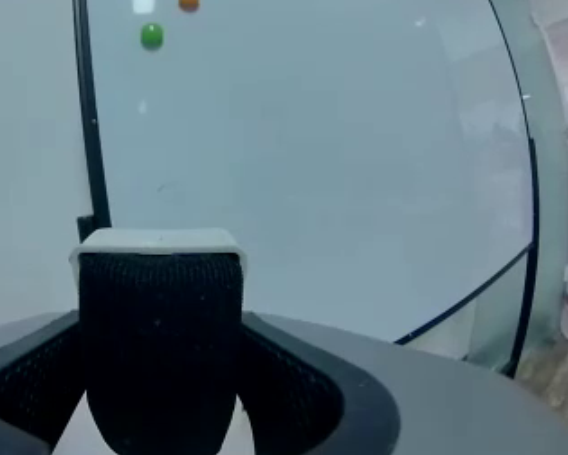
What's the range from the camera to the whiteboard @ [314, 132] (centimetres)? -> 39.3cm
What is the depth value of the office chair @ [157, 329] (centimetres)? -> 8.2cm
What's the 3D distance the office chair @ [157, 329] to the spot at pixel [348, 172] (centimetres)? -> 39.1cm
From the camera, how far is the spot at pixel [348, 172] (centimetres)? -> 42.9cm
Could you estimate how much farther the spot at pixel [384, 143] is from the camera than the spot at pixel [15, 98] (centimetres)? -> 26.6cm
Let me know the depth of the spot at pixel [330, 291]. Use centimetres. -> 44.1cm
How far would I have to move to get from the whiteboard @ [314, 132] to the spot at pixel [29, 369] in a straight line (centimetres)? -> 40.1cm
